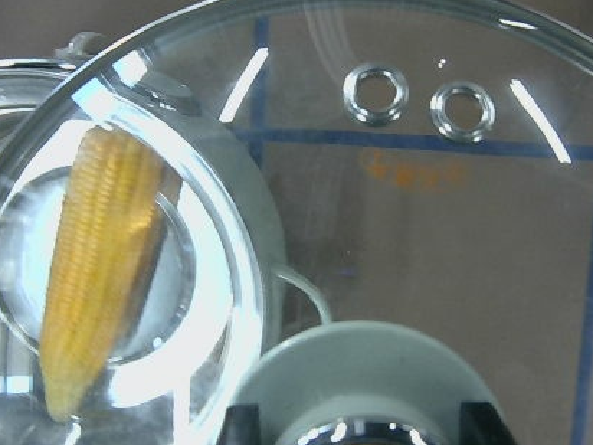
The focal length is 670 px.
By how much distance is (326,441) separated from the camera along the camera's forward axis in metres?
0.133

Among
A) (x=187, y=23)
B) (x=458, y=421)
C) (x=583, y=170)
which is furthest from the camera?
(x=583, y=170)

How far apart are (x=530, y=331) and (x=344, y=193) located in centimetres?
17.1

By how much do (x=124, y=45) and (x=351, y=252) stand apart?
29.9cm

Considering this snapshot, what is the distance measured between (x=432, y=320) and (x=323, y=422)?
1.148 ft

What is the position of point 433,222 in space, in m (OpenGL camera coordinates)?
(0.095, 0.000, -0.456)

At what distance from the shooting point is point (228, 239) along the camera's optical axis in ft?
0.939

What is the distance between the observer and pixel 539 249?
45.5cm

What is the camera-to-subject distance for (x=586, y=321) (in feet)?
1.539

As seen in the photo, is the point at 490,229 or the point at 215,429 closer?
the point at 215,429

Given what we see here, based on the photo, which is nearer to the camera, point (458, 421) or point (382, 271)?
point (458, 421)

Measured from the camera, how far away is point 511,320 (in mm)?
474

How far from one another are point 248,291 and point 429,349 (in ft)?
0.517

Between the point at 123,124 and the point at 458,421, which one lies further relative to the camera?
the point at 123,124

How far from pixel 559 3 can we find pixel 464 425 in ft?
1.265

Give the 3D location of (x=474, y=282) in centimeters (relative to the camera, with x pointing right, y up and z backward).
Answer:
(12.5, -4.2, -46.6)

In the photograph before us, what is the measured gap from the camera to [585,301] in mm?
465

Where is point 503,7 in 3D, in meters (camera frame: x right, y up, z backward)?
(0.056, 0.058, -0.175)

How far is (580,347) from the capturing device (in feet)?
1.557

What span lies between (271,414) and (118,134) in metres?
0.107

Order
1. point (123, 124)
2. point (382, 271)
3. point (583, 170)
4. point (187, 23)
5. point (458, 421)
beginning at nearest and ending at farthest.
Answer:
1. point (458, 421)
2. point (187, 23)
3. point (123, 124)
4. point (583, 170)
5. point (382, 271)

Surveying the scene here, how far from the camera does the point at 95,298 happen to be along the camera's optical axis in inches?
10.62

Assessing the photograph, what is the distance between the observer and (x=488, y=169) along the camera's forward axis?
43.9 centimetres
